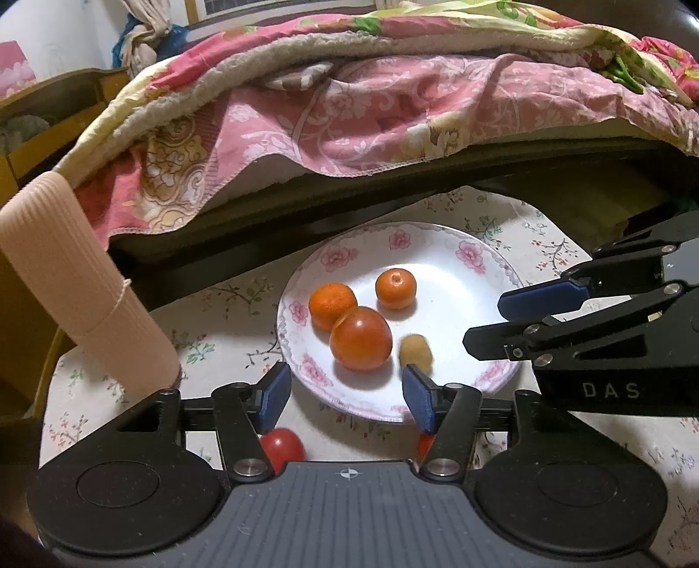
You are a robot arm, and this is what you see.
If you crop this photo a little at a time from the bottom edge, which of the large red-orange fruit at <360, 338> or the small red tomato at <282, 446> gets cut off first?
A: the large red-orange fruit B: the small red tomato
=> B
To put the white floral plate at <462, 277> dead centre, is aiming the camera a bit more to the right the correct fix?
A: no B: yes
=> B
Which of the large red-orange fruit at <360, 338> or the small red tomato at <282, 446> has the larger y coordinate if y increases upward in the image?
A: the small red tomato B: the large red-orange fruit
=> B
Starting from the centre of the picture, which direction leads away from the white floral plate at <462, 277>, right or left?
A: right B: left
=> B
